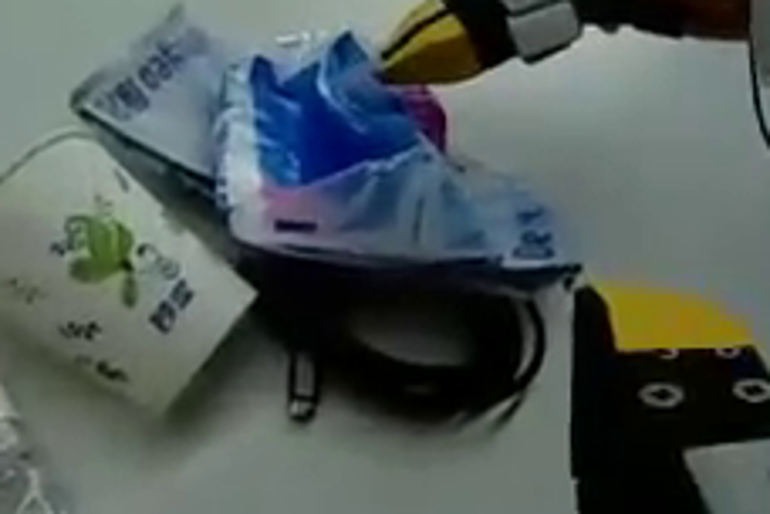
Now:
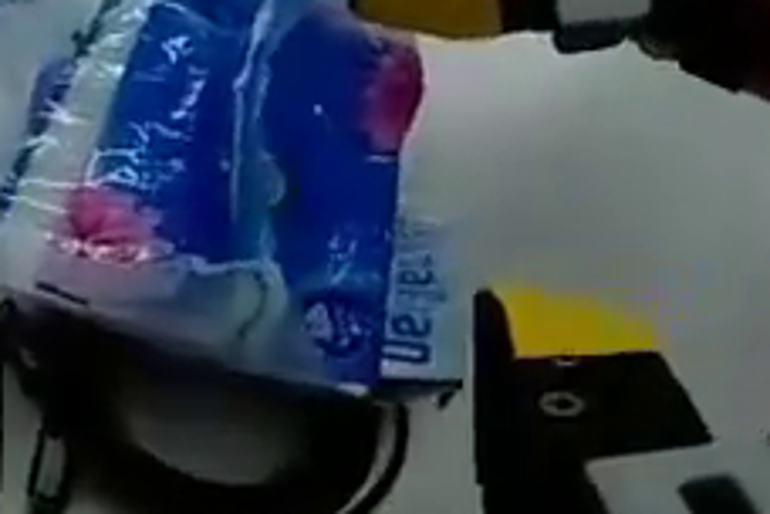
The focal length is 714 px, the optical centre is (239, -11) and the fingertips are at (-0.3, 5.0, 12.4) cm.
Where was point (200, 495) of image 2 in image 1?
[417, 379]
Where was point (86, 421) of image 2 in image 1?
[326, 337]
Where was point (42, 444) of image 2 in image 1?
[294, 359]
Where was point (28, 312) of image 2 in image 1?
[268, 267]
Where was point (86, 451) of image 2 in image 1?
[326, 361]
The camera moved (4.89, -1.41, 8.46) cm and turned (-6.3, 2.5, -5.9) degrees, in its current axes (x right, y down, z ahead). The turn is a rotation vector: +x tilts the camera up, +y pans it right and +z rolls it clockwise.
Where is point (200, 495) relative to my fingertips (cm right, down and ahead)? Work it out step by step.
Match in image 1: (417, 379)
Lens distortion: too large to triangulate
Depth ≈ 15.0 cm
Right of the camera ≈ -1.0 cm
Down from the camera ≈ 13.0 cm
From the fingertips = (right, down, depth) − fingertips = (-1.0, 13.0, 15.0) − (-0.3, 5.0, 12.4) = (-0.7, 8.0, 2.6) cm
Between the fingers? no
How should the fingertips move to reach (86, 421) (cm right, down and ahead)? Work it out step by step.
Match in image 1: (326, 337)
Lens distortion: too large to triangulate
Depth ≈ 15.8 cm
Right of the camera ≈ -4.0 cm
Down from the camera ≈ 11.2 cm
From the fingertips = (right, down, depth) − fingertips = (-4.0, 11.2, 15.8) − (-0.3, 5.0, 12.4) = (-3.7, 6.2, 3.4) cm
Between the fingers? no
